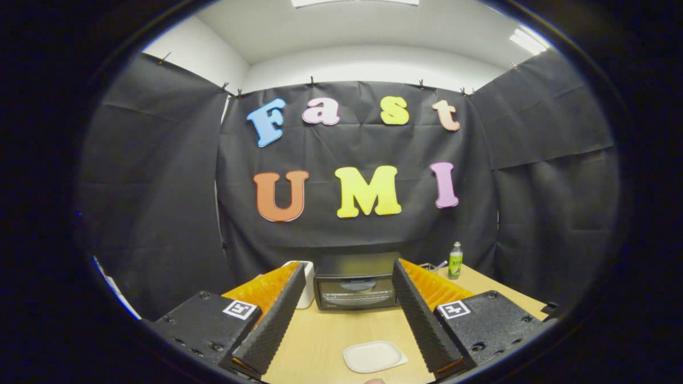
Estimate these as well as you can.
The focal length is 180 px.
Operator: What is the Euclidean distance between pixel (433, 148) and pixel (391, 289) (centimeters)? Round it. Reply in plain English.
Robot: Taking depth into account, pixel (433, 148) and pixel (391, 289) are 96 centimeters apart.
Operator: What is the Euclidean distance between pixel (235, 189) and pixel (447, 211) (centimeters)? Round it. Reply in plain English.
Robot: Taking depth into account, pixel (235, 189) and pixel (447, 211) are 125 centimeters apart.
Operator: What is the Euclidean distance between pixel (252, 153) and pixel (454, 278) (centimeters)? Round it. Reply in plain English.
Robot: Taking depth into account, pixel (252, 153) and pixel (454, 278) are 131 centimeters apart.
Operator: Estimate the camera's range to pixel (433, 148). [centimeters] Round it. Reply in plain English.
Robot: Relative to the camera, pixel (433, 148) sits at a depth of 103 centimeters.
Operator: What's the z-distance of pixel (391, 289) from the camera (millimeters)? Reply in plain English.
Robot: Measured from the camera, pixel (391, 289) is 497 millimeters away.
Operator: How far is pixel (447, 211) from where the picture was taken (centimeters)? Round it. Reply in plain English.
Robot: Pixel (447, 211) sits 97 centimeters from the camera.
